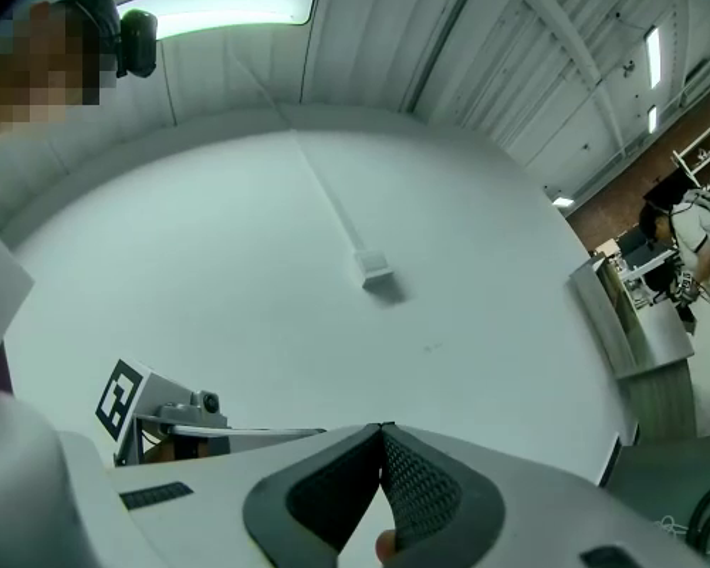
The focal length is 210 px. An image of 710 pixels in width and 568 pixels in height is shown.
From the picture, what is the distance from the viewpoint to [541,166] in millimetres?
2362

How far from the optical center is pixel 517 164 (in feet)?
5.07

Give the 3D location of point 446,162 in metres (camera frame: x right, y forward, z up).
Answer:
(0.485, 1.064, 0.690)

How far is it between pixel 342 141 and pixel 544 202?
157.9 centimetres

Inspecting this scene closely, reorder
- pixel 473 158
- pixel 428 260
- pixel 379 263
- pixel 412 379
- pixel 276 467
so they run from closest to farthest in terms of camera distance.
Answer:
pixel 276 467
pixel 412 379
pixel 379 263
pixel 428 260
pixel 473 158

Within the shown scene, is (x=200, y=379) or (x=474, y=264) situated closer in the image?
(x=200, y=379)

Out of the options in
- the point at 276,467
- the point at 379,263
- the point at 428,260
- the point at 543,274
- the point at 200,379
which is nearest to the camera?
the point at 276,467

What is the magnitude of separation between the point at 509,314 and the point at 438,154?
3.182 feet

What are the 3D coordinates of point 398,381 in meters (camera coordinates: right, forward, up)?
(0.100, 0.465, -0.229)

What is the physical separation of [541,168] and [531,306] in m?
3.29

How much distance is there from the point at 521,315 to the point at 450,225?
44.7cm

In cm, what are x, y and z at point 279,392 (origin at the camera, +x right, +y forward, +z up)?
(-16.4, 40.6, -22.1)

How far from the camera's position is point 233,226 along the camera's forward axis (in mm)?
585

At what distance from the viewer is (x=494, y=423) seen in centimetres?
44.2

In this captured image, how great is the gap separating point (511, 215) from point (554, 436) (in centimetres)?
109.1

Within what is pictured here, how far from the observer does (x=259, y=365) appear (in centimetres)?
42.5

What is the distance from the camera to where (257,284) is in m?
0.52

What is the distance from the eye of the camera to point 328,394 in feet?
1.39

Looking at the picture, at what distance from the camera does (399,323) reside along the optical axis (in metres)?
0.54

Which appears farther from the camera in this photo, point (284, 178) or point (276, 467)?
point (284, 178)

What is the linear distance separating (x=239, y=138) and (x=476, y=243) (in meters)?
1.09

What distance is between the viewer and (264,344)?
1.478 ft

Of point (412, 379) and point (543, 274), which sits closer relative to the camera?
point (412, 379)
